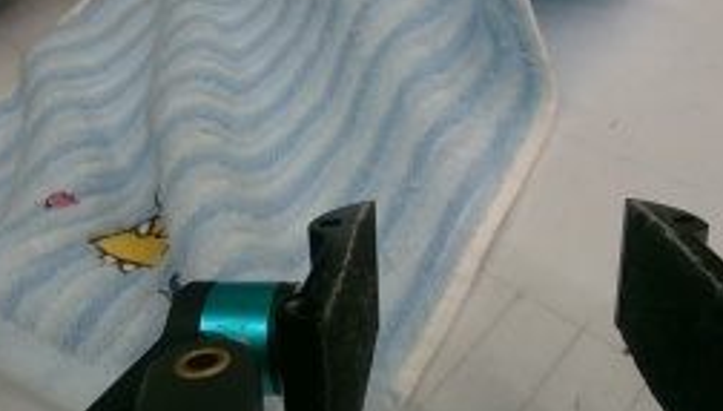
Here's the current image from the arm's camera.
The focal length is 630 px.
| measured distance the spot at pixel (x=529, y=122) to the spot at pixel (x=176, y=50) (cm) | 14.8 |
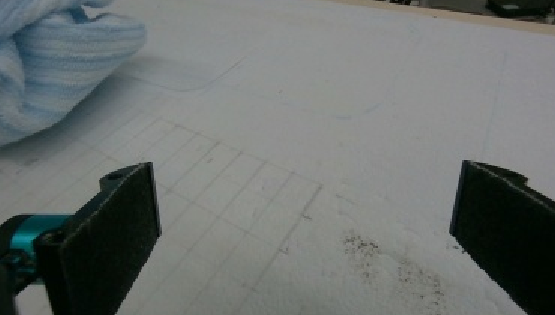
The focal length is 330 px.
| measured distance the spot at pixel (x=36, y=92) to the towel at (x=26, y=51) (cm) | 2.6 |
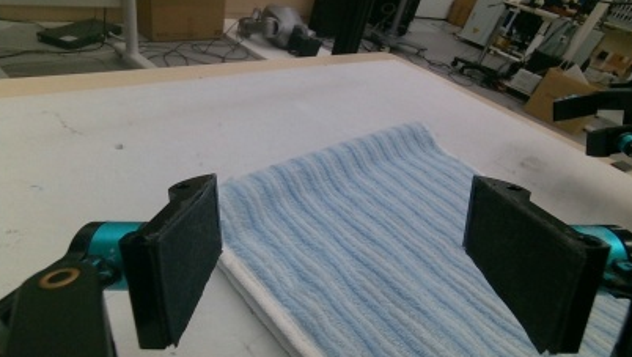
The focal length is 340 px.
| measured distance the spot at pixel (x=456, y=296) to the towel at (x=370, y=250) (cm) | 5.8 |
